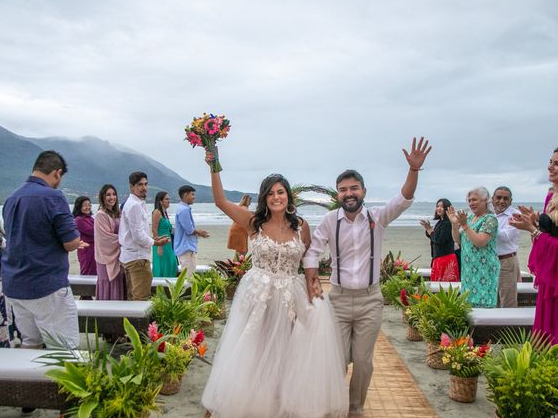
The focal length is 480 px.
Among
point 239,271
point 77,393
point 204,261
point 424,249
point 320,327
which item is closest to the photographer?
point 77,393

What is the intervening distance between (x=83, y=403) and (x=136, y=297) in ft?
11.1

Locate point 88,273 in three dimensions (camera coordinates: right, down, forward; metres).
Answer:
(-3.41, 1.16, 8.50)

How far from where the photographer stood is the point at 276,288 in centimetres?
400

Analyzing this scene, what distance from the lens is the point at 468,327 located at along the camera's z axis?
5.10 m

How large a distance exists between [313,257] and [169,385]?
6.28 feet

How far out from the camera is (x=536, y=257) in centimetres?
405

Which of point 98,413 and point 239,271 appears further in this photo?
point 239,271

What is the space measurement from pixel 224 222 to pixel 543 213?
40494mm

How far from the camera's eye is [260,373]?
12.2 feet

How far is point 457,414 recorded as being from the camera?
422 centimetres

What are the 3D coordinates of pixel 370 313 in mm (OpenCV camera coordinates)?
(750, 859, 3945)

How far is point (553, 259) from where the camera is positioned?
152 inches

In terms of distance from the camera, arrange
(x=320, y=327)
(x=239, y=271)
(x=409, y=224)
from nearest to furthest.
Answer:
(x=320, y=327) < (x=239, y=271) < (x=409, y=224)

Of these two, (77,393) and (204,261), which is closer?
(77,393)

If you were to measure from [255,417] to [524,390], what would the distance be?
1907mm

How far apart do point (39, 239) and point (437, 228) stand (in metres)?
5.99

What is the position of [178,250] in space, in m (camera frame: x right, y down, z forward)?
(-1.89, 0.78, 8.97)

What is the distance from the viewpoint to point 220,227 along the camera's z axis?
37149 millimetres

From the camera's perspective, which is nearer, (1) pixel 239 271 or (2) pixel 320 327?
(2) pixel 320 327

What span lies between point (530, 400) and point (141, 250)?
15.8ft

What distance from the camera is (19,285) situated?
152 inches

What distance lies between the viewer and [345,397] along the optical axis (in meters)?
3.88
